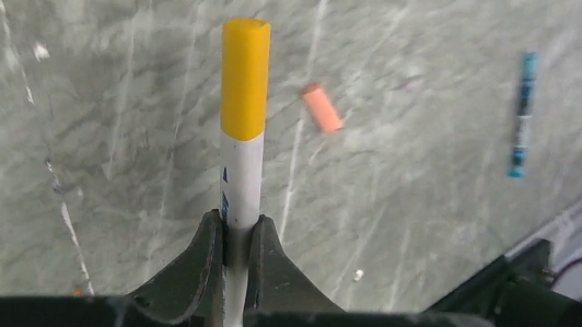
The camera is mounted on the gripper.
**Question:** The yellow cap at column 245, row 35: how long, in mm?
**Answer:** 31 millimetres

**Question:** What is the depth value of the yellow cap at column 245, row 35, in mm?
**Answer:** 102 millimetres

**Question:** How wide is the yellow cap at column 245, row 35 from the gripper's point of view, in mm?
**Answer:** 11 millimetres

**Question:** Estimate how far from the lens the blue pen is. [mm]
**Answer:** 392 millimetres

